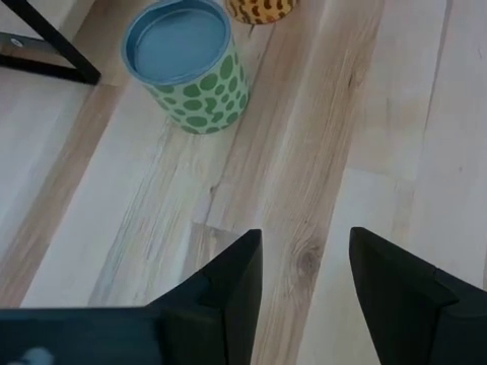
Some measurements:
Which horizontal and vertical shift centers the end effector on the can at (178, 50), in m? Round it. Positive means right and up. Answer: [-0.07, +0.06]
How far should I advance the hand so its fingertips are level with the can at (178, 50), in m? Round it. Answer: 0.11
